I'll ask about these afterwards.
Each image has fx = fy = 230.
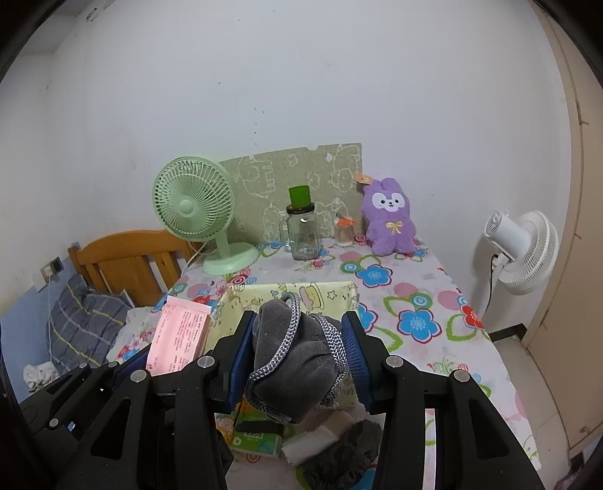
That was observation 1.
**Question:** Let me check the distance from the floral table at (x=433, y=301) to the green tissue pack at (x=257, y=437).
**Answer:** approx. 37.8 centimeters

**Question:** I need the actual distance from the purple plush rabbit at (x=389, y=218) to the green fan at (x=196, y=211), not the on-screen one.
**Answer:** approx. 46.7 centimeters

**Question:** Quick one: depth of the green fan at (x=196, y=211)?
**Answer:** approx. 48.0 centimeters

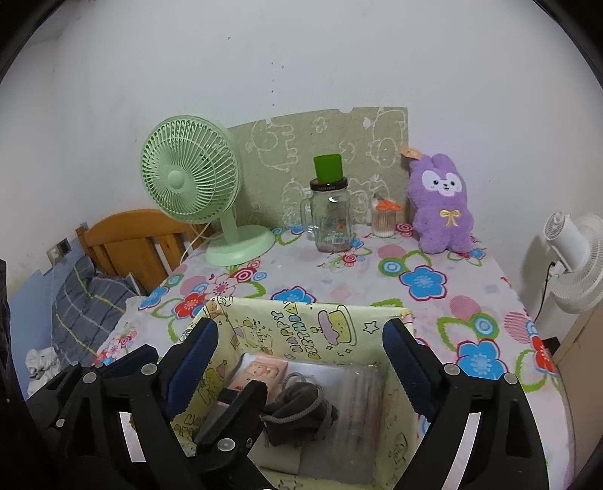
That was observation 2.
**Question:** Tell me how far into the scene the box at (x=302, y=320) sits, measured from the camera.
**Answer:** approx. 20.8 centimeters

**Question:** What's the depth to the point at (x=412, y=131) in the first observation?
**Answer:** approx. 54.6 centimeters

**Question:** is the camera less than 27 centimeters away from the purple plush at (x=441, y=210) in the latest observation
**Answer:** no

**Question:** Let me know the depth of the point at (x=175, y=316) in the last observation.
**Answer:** approx. 35.9 centimeters

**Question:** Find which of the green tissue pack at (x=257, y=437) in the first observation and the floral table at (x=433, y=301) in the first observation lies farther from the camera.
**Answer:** the floral table

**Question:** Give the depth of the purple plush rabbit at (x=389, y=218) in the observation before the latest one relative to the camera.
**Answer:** approx. 55.5 centimeters

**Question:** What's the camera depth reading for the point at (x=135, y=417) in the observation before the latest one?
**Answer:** approx. 4.3 centimeters

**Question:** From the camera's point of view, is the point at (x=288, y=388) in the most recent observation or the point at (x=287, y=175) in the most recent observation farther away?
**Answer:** the point at (x=287, y=175) in the most recent observation

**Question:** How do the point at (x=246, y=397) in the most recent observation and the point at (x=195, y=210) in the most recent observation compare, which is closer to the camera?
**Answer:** the point at (x=246, y=397) in the most recent observation

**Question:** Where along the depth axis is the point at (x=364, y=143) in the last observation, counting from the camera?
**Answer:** approx. 46.3 centimeters

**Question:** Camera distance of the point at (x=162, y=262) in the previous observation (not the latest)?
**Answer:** approx. 79.8 centimeters

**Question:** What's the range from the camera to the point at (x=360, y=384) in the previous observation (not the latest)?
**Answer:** approx. 7.7 centimeters

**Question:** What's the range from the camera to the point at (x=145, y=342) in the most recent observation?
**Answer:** approx. 30.5 centimeters

